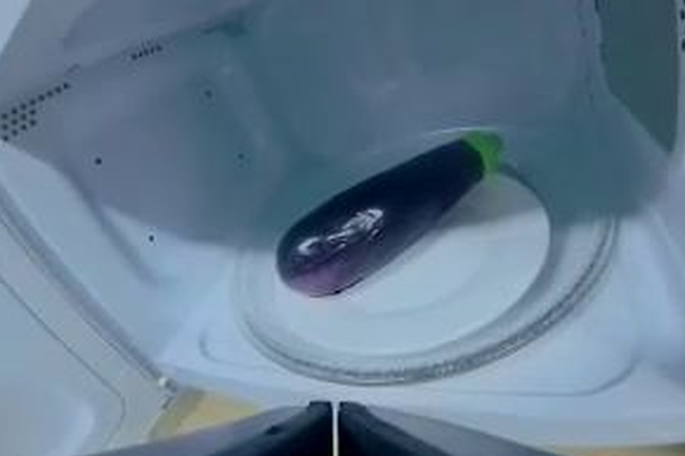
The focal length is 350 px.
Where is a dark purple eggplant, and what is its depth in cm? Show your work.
Location: (388, 216)
Edges: (369, 177), (412, 242)
Size in the image = sqrt((412 - 369)^2 + (242 - 177)^2) = 78 px
Actual size: about 4.1 cm
Distance = focal length * actual size / size in the image = 350 * 4.1 / 78 = 18.4 cm
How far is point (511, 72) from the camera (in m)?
0.249
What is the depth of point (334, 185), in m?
0.325
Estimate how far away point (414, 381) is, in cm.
14.3
